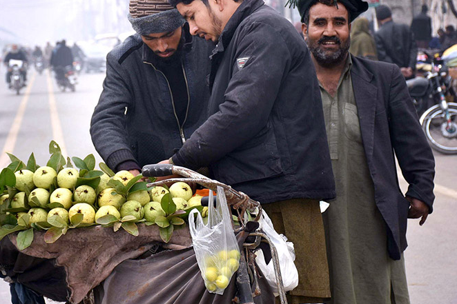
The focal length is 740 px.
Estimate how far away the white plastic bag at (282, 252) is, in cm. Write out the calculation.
Edges: (259, 219), (296, 287)
Physical size: about 27.4 cm
Size in pixels = sqrt((296 - 259)^2 + (287 - 219)^2) = 77 px
Depth = focal length * physical size / size in pixels = 740 * 27.4 / 77 = 263.3 cm
